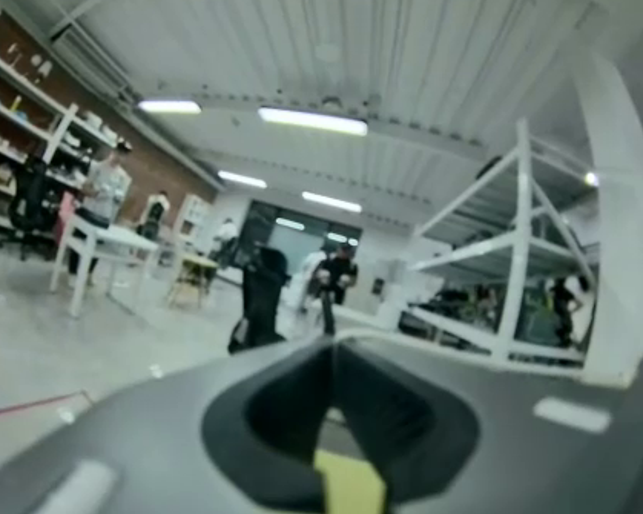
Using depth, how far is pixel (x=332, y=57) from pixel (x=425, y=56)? 0.758 m
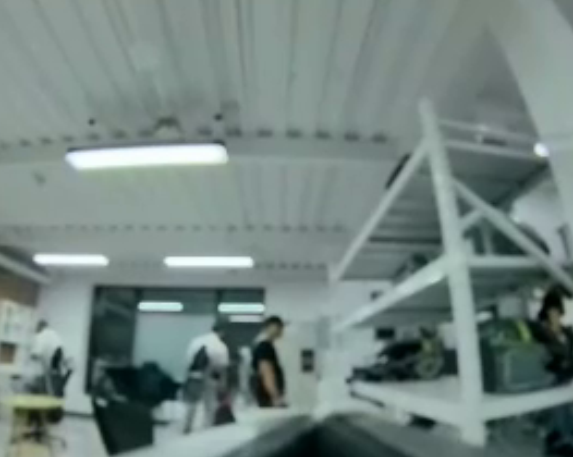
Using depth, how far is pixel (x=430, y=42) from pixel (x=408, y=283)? 1.514 m
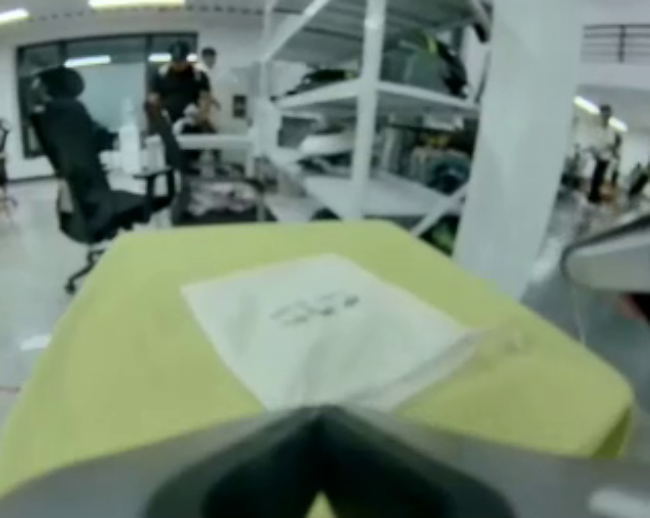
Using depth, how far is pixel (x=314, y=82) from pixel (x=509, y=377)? 1.986 m
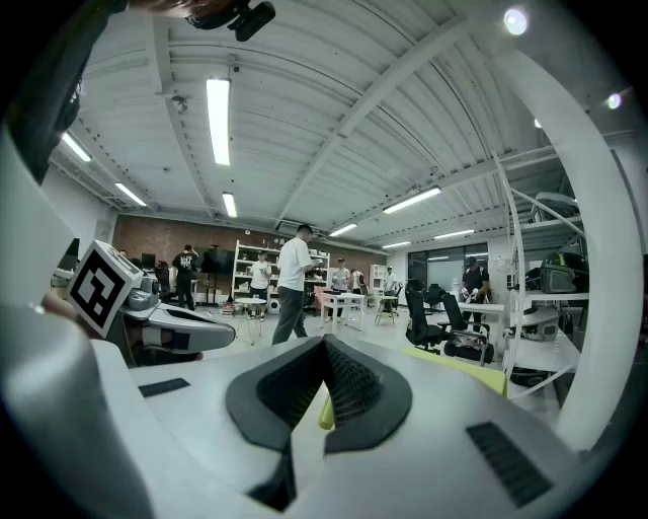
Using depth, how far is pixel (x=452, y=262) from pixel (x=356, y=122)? 5.542 m
